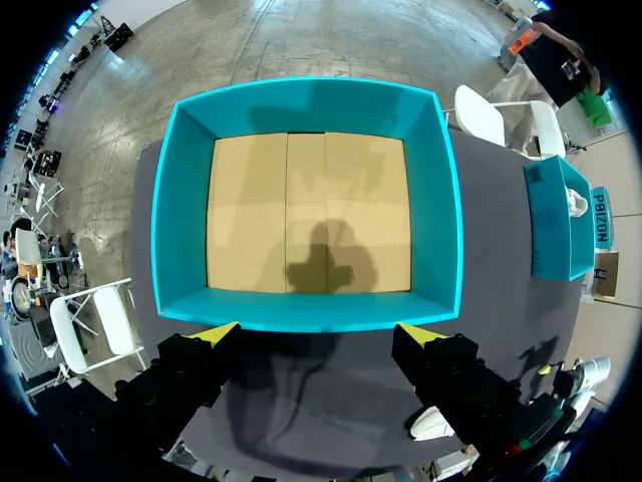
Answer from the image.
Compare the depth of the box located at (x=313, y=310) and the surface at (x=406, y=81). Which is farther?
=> The more distant is the surface at (x=406, y=81).
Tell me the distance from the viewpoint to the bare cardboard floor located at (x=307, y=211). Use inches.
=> The bare cardboard floor located at (x=307, y=211) sits about 13.4 in away.
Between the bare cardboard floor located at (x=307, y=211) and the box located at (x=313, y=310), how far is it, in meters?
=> Looks like 0.161 m.
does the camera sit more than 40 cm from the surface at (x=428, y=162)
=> No
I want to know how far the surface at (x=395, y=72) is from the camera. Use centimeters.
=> I'd say 115.3 cm.
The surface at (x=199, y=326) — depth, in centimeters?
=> 34.1 cm or so.
